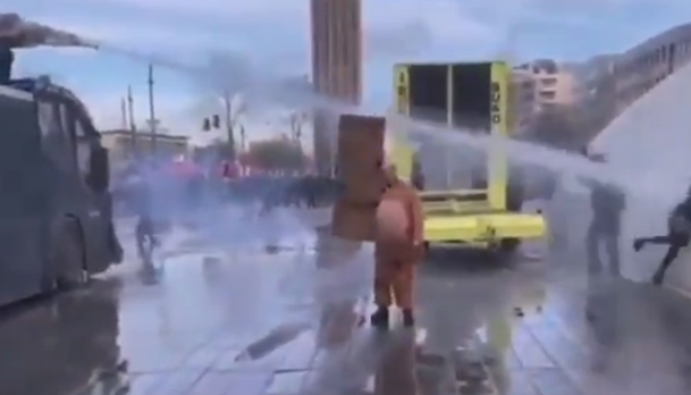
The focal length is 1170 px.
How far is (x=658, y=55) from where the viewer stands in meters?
16.0

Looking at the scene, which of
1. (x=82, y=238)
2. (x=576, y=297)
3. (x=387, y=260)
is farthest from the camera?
(x=82, y=238)

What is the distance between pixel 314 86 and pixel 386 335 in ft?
27.1

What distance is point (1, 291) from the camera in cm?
1281

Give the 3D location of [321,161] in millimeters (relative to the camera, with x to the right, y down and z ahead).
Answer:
(-510, -766, 24977)

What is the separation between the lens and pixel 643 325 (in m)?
11.0

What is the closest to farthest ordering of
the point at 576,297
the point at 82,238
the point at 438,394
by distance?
the point at 438,394 → the point at 576,297 → the point at 82,238

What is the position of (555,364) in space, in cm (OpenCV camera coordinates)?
(163, 130, 901)

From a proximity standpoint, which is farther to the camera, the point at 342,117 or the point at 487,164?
the point at 487,164

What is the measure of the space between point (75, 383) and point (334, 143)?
17.3ft

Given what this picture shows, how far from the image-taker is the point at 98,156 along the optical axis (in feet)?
54.1

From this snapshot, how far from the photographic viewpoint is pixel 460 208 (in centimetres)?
1797

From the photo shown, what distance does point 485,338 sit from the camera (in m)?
10.3

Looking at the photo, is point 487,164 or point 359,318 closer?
point 359,318

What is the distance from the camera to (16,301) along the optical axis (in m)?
14.0

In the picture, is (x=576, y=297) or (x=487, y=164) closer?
(x=576, y=297)

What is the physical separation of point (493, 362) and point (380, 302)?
2.12m

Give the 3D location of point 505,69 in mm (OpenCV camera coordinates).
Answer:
(2392, -1908, 17442)

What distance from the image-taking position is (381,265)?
10784mm

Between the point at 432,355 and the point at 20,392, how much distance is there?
323 cm

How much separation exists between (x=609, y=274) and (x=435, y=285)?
2698mm

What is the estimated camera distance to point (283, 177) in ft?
105

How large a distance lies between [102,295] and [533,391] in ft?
26.6
